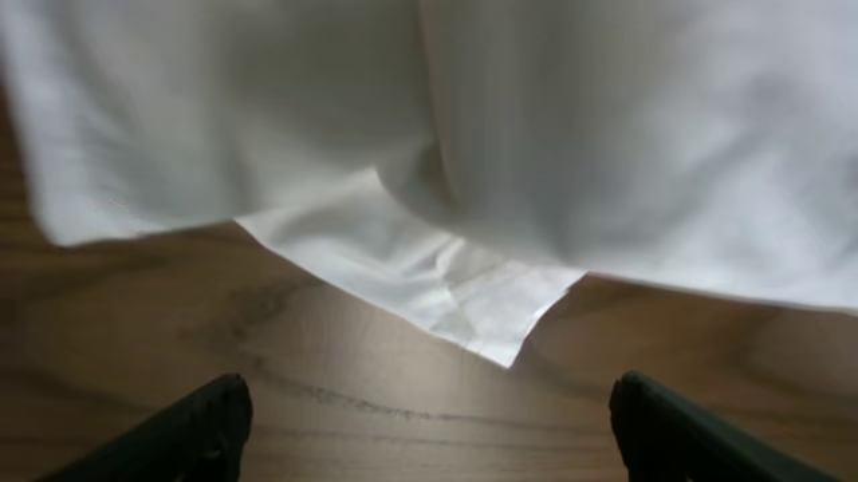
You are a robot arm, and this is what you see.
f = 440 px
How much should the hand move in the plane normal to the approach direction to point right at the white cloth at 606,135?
The in-plane displacement from the gripper axis to the white cloth at 606,135 amounts to 6.1 cm to the right and 3.9 cm up.
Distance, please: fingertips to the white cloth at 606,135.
The separation between the fingertips and the white cloth at 606,135 measures 10.8 cm.
